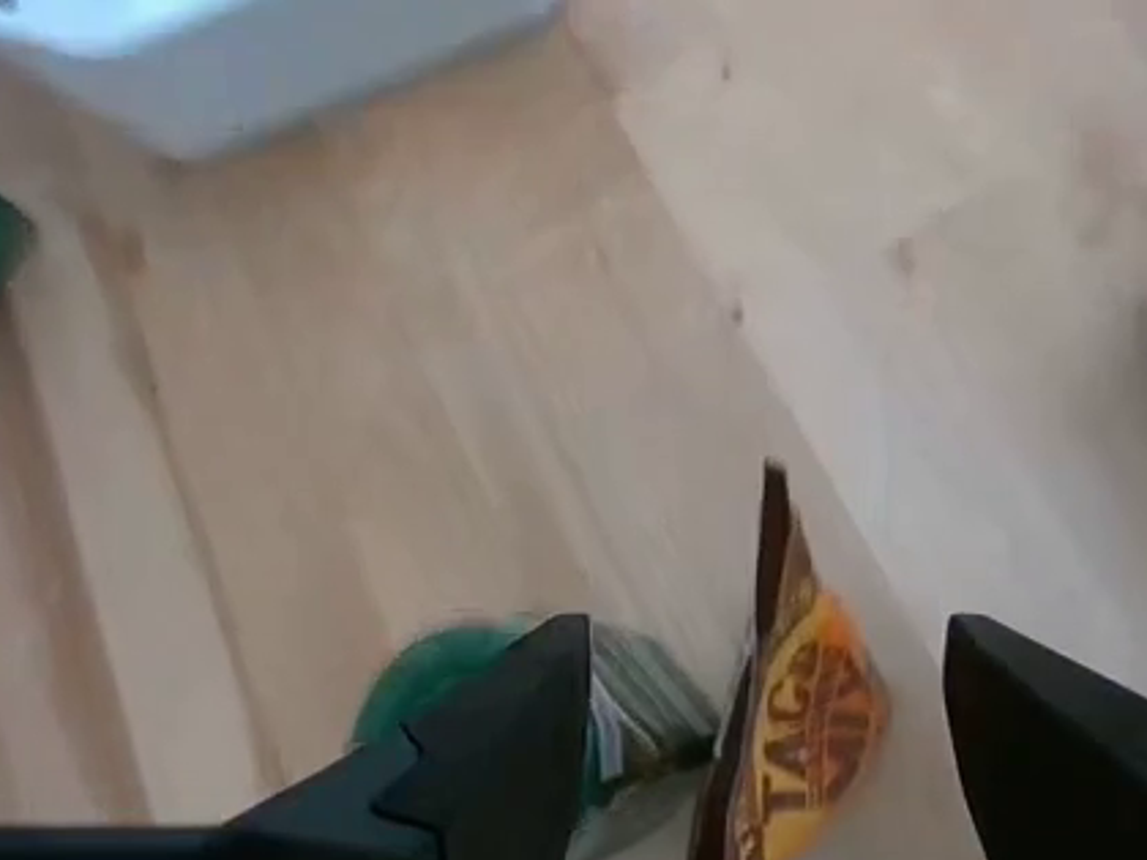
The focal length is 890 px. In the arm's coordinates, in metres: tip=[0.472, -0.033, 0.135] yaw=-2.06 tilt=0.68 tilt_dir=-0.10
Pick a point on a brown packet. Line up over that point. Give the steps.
Brown packet: at (804, 727)
Spot straight below the gripper: (844, 678)
Error right in the picture ≈ -0.006 m
Error up in the picture ≈ -0.010 m
Picture right, in the arm's axes = (cos(yaw), sin(yaw)) = (cos(-2.06), sin(-2.06)) = (-0.470, -0.883)
Picture up, in the arm's axes = (-sin(yaw), cos(yaw)) = (0.883, -0.470)
Move = error right × picture right + error up × picture up = -0.006 × (-0.470, -0.883) + (-0.010) × (0.883, -0.470) = (-0.006, 0.010) m
Goal = tip + move = (0.472, -0.033) + (-0.006, 0.010) = (0.466, -0.023) m
Length of the move = √((-0.006)² + 0.010²) = 0.012 m
Already lined up (within 0.02 m)? 0.012 < 0.02, so yes
